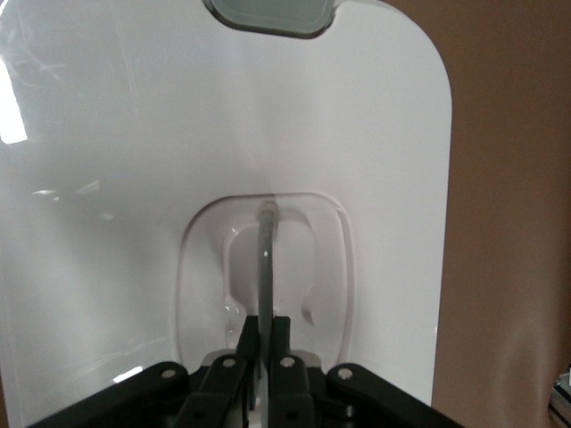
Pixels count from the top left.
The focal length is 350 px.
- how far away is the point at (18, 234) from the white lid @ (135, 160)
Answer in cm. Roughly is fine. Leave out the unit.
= 6
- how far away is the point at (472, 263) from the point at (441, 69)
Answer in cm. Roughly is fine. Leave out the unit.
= 33
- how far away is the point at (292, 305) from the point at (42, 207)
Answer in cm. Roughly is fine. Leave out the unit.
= 14
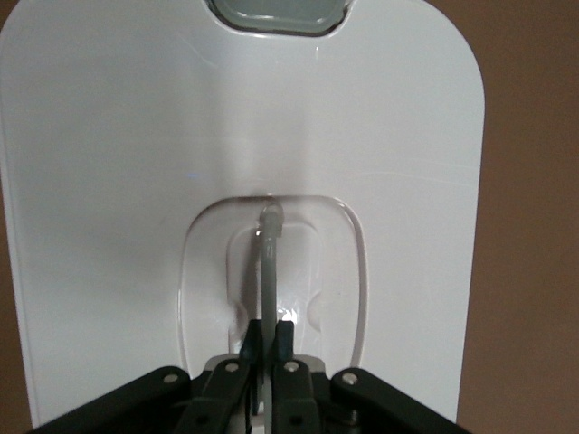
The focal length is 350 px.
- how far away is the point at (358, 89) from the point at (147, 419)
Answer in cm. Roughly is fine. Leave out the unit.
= 16
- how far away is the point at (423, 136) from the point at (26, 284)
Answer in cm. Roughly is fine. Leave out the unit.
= 21
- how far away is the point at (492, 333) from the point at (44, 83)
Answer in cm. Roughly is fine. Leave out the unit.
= 46
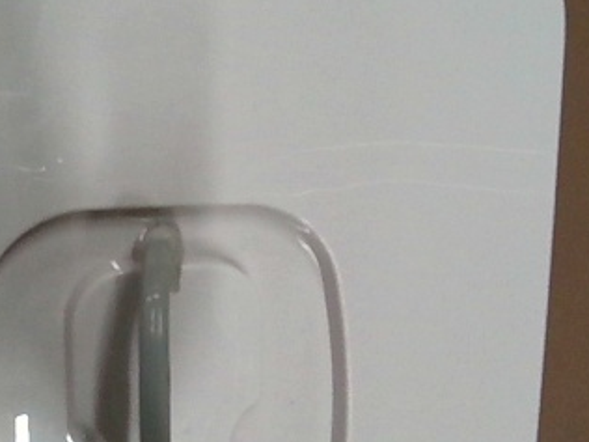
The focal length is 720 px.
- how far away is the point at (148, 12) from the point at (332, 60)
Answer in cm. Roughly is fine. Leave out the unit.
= 7
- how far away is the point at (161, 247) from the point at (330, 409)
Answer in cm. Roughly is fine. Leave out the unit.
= 9
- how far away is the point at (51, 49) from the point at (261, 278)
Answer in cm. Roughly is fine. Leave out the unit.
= 9
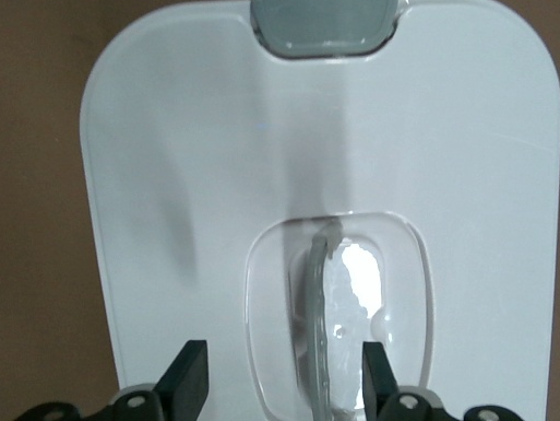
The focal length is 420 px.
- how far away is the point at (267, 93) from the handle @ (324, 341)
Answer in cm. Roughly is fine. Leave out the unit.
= 12
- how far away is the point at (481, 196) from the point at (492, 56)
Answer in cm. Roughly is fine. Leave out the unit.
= 7
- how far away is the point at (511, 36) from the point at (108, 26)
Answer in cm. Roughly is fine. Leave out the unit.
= 29
